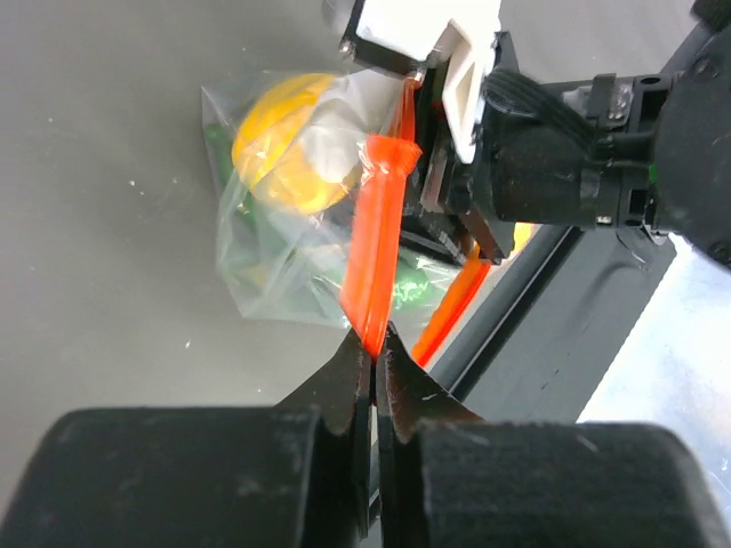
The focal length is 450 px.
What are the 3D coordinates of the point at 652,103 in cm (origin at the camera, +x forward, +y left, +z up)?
(15.0, -9.6, 5.8)

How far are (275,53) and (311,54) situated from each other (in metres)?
0.022

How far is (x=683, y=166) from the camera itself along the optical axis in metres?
0.132

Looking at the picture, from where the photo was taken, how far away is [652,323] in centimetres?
45.1

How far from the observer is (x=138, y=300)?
0.239m

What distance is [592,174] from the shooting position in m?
0.158

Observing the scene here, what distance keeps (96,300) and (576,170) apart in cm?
23.4

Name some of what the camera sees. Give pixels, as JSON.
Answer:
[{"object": "orange-red zip strip", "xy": [380, 228]}]

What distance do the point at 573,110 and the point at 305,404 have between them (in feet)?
0.449

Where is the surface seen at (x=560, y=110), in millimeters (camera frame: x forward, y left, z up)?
(154, -66, 57)

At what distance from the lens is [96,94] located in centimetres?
22.4

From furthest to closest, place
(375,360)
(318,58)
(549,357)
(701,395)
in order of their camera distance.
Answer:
(701,395) → (549,357) → (318,58) → (375,360)

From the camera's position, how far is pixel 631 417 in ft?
1.456

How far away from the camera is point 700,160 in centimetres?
12.9

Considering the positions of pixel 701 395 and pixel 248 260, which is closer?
pixel 248 260

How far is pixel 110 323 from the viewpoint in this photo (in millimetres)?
233

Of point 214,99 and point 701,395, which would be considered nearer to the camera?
point 214,99

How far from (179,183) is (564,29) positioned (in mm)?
339
